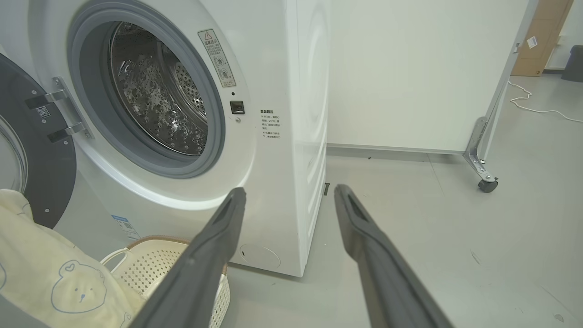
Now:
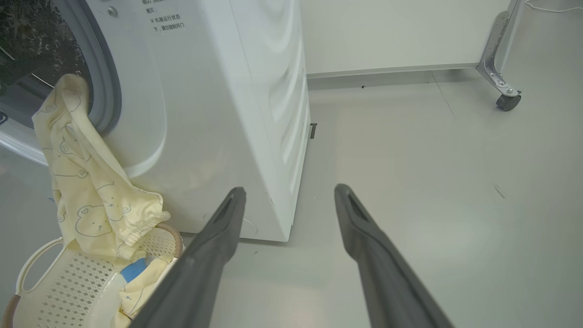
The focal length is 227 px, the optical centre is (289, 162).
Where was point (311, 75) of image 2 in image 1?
[331, 144]
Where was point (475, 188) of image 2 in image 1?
[455, 254]
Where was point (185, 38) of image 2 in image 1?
[277, 142]
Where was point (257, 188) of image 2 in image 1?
[290, 228]
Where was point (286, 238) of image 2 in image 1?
[301, 274]
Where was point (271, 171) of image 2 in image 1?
[301, 217]
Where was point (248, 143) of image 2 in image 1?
[294, 198]
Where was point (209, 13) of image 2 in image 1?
[293, 133]
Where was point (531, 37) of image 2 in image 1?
[514, 131]
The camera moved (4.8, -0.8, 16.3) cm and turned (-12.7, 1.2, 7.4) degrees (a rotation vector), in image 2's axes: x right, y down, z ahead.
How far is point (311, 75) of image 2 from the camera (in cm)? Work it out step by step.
Match in image 1: (331, 144)
Lens distortion: small
Corrected for the turn = (331, 144) rotated by (12.7, -1.2, -7.4) degrees = (322, 87)
Parallax in y = 87 − 75 = 12 px
Pixels from centre = 87 − 162 = -75 px
Depth = (focal length × move down − pixels from centre × move ahead) ÷ parallax = (227 × (-0.8) − (-75) × 16.3) ÷ 12 = (-181.6 − (-1222.5)) ÷ 12 = 1040.9 ÷ 12 = 86.7 cm
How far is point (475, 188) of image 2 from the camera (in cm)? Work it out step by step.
Match in image 1: (455, 254)
Lens distortion: small
Corrected for the turn = (455, 254) rotated by (12.7, -1.2, -7.4) degrees = (446, 179)
Parallax in x = 446 − 475 = -29 px
Pixels from centre = 446 − 289 = 157 px
Depth = (focal length × move right − pixels from centre × move ahead) ÷ parallax = (227 × 4.8 − 157 × 16.3) ÷ (-29) = (1089.6 − 2559.1) ÷ (-29) = -1469.5 ÷ (-29) = 50.7 cm
